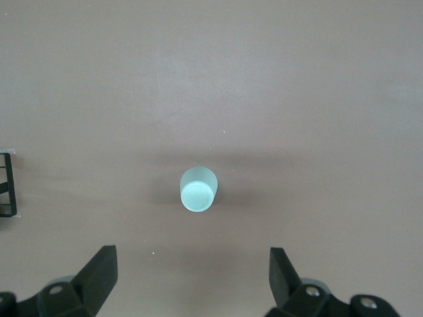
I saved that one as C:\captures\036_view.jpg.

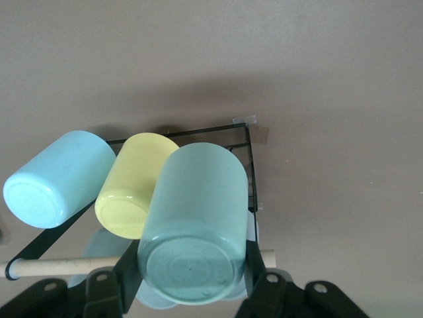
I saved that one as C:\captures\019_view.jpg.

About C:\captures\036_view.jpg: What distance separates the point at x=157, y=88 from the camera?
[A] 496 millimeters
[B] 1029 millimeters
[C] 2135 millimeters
[A]

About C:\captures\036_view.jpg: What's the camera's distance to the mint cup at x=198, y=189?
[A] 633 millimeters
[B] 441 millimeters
[B]

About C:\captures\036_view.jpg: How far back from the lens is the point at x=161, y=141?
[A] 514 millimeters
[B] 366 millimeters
[A]

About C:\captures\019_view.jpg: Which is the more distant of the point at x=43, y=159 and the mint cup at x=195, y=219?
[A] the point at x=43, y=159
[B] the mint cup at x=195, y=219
[A]

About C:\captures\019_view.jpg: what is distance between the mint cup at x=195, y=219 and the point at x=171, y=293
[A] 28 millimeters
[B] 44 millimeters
[B]

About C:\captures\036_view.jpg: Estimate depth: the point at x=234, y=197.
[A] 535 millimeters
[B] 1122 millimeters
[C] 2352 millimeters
[A]

